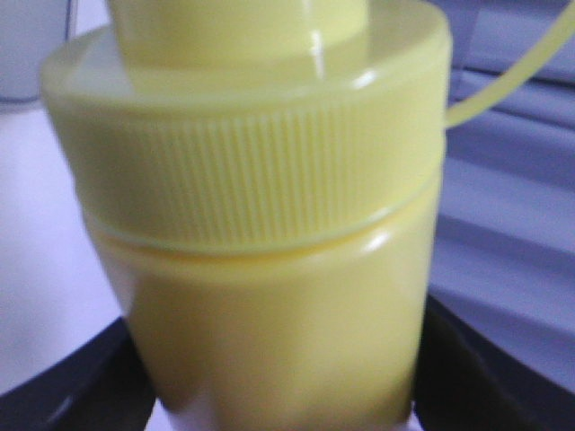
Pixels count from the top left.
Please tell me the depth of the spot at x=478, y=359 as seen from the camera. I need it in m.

Depth: 0.078 m.

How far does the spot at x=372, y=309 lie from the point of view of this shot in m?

I'd say 0.073 m.

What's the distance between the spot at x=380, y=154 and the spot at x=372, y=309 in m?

I get 0.026 m.

